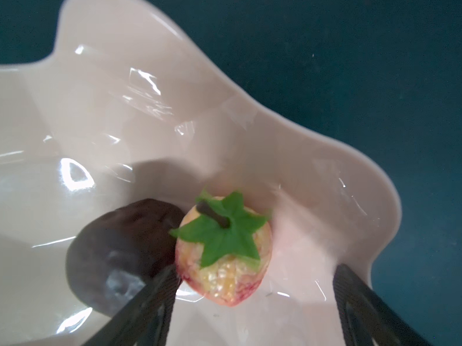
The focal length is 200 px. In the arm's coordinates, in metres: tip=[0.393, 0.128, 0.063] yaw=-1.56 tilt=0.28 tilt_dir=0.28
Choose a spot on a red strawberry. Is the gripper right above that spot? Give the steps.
Red strawberry: at (223, 262)
Going straight down, the gripper lands at: (247, 280)
Offset right in the image ≈ -0.010 m
Offset up in the image ≈ 0.016 m
Image right, in the arm's axes = (cos(yaw), sin(yaw)) = (cos(-1.56), sin(-1.56)) = (0.011, -1.000)
Image up, in the arm's axes = (-sin(yaw), cos(yaw)) = (1.000, 0.011)
Move = offset right × image right + offset up × image up = -0.010 × (0.011, -1.000) + 0.016 × (1.000, 0.011) = (0.016, 0.010) m
Target = tip + move = (0.393, 0.128) + (0.016, 0.010) = (0.409, 0.138) m
Length of the move = √(0.016² + 0.010²) = 0.019 m
Lined up (within 0.02 m)? 0.019 < 0.02, so yes
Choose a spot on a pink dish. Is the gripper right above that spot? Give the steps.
Pink dish: at (87, 117)
Going straight down, the gripper lands at: (247, 280)
Offset right in the image ≈ -0.082 m
Offset up in the image ≈ 0.072 m
Image right, in the arm's axes = (cos(yaw), sin(yaw)) = (cos(-1.56), sin(-1.56)) = (0.011, -1.000)
Image up, in the arm's axes = (-sin(yaw), cos(yaw)) = (1.000, 0.011)
Move = offset right × image right + offset up × image up = -0.082 × (0.011, -1.000) + 0.072 × (1.000, 0.011) = (0.071, 0.083) m
Target = tip + move = (0.393, 0.128) + (0.071, 0.083) = (0.464, 0.211) m
Length of the move = √(0.071² + 0.083²) = 0.109 m
Lined up (within 0.02 m)? 0.109 ≥ 0.02, so no
